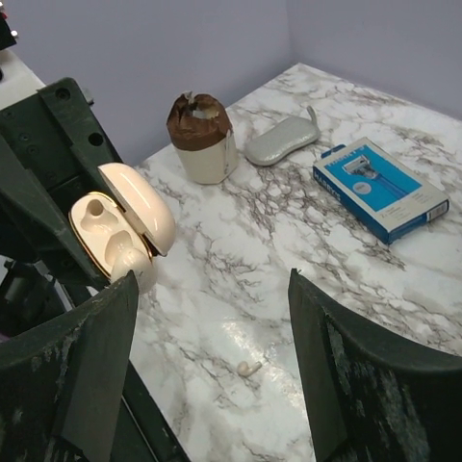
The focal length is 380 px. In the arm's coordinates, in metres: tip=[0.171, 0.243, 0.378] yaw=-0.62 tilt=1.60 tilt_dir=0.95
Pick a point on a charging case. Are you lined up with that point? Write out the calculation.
Charging case: at (123, 236)
Going straight down, the gripper lands: below the picture
Offset right in the picture ≈ -0.039 m
Offset up in the picture ≈ 0.025 m
Picture right, in the arm's axes = (cos(yaw), sin(yaw)) = (cos(-0.62), sin(-0.62)) = (0.814, -0.581)
Picture up, in the arm's axes = (-sin(yaw), cos(yaw)) = (0.581, 0.814)
Move = offset right · picture right + offset up · picture up = -0.039 · (0.814, -0.581) + 0.025 · (0.581, 0.814) = (-0.017, 0.043) m
New position = tip + move = (0.171, 0.243) + (-0.017, 0.043) = (0.154, 0.286) m
Distance to move = √((-0.017)² + 0.043²) = 0.046 m
Lined up (within 0.02 m)? 0.046 ≥ 0.02, so no
